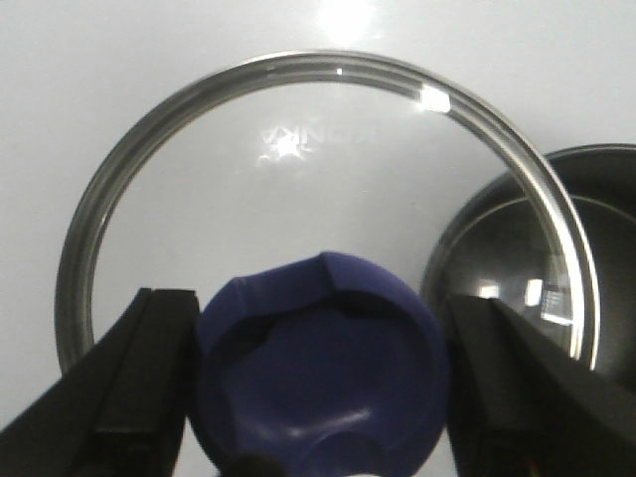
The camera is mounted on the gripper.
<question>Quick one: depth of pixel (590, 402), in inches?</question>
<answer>Somewhere near 2.8 in.</answer>
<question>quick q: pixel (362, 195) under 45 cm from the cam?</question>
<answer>Yes.</answer>
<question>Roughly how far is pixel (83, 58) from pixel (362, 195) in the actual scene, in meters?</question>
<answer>Estimated: 0.225 m.</answer>
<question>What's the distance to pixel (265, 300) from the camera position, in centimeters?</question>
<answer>About 9.4 cm from the camera.</answer>
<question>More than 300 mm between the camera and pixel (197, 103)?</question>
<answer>No.</answer>
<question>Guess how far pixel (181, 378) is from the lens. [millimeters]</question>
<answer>89 mm from the camera.</answer>
